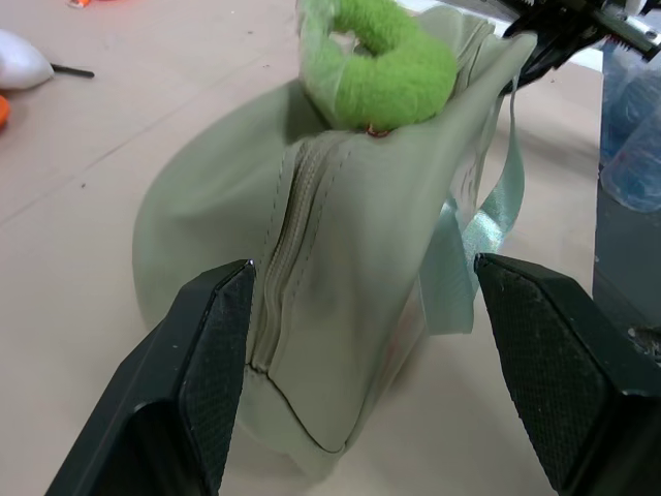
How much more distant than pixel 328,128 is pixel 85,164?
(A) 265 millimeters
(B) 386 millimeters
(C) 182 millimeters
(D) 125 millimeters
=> C
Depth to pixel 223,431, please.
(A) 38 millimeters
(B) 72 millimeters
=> B
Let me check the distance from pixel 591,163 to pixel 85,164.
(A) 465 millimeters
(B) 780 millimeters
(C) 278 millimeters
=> A
